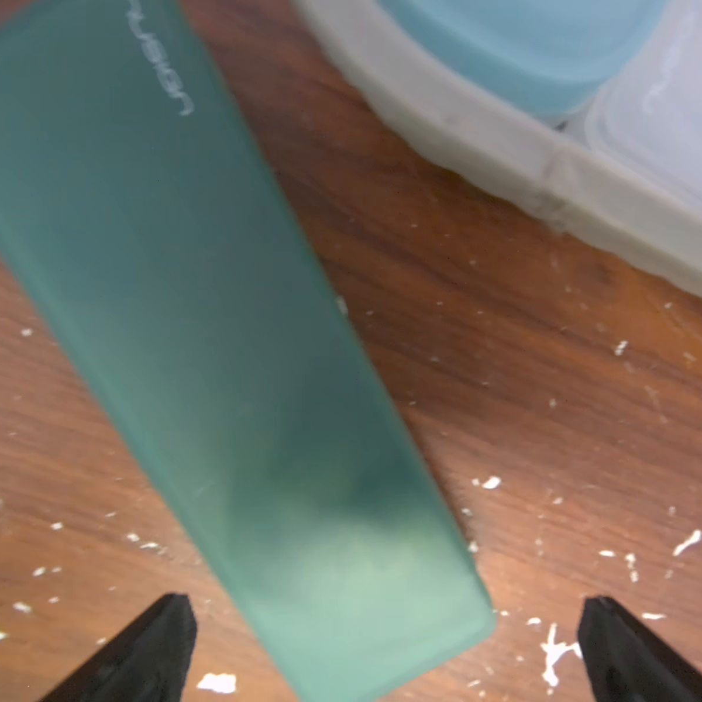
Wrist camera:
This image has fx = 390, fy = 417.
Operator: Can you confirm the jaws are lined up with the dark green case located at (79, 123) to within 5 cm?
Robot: no
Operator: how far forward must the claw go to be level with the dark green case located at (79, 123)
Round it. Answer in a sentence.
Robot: In the gripper's forward direction, the gap from the tips to the dark green case located at (79, 123) measures 5 cm.
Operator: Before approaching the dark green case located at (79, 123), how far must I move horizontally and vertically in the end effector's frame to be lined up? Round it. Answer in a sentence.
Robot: The in-plane displacement from the gripper axis to the dark green case located at (79, 123) amounts to 7 cm left and 10 cm up.
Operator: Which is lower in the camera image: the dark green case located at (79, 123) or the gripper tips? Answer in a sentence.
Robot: The gripper tips are lower in the camera image.
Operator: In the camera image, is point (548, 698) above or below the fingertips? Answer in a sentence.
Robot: Point (548, 698) appears below the fingertips in the camera image.
